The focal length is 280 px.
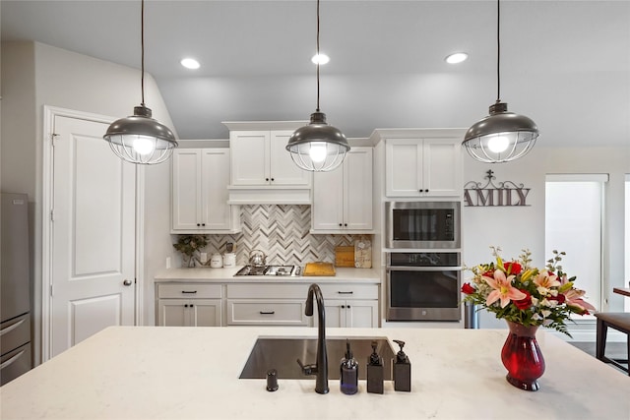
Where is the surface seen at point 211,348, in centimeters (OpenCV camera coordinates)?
(-50, 67, 136)

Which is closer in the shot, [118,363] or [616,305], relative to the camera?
[118,363]

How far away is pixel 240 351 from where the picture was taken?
4.39 feet

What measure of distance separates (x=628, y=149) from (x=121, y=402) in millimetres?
5116

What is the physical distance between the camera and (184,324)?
2.72 meters

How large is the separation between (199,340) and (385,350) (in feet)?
3.15

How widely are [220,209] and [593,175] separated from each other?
4.36 meters

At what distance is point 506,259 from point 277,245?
2731 millimetres

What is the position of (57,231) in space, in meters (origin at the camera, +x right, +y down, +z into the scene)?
(-1.99, 0.17, 2.19)

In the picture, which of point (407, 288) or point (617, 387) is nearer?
point (617, 387)

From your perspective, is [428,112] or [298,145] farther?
[428,112]

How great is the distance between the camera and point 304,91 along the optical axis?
2828 millimetres

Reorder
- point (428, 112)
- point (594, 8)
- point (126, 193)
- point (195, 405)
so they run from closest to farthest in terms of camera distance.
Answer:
point (195, 405) < point (594, 8) < point (126, 193) < point (428, 112)

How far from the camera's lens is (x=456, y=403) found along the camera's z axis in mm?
967

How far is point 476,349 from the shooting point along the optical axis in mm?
1363

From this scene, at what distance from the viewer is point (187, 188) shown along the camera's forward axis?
3088 millimetres

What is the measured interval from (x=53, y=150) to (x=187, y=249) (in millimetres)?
1466

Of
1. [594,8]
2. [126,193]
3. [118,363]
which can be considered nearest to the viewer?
[118,363]

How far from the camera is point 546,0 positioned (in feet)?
5.85

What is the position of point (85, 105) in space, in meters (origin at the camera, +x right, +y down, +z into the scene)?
(-1.87, -0.85, 2.30)

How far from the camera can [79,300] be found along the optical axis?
2.27 m

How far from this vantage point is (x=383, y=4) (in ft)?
5.97

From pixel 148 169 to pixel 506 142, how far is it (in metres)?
2.79
